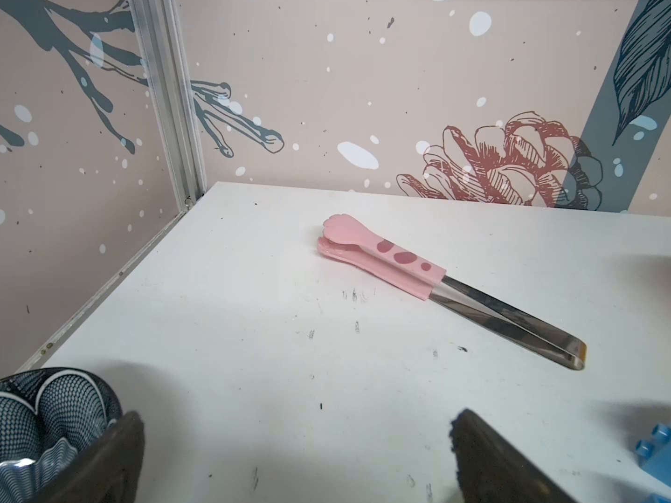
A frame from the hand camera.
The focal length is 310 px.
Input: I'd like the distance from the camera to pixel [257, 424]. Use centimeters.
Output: 20.4 centimeters
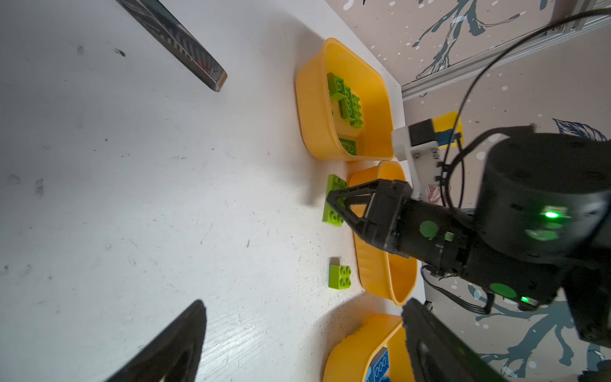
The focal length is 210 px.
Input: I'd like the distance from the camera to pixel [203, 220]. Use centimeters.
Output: 20.5 centimeters
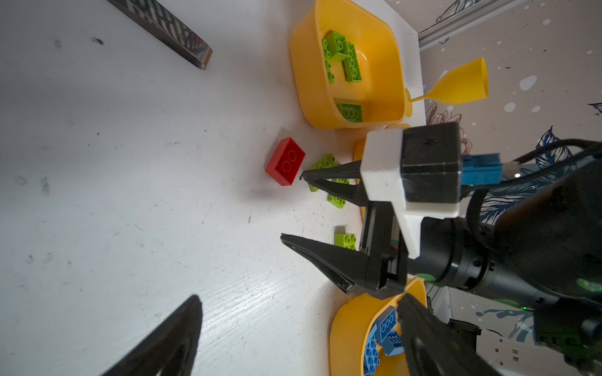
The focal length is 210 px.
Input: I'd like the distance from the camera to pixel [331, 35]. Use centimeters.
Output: 33.7 centimeters
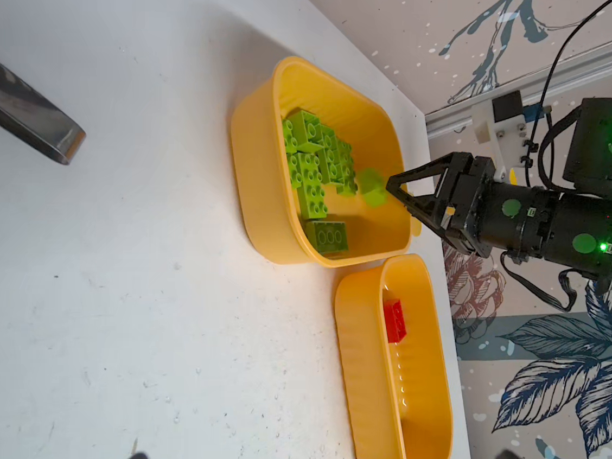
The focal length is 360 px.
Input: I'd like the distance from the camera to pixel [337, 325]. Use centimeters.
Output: 39.0 centimeters
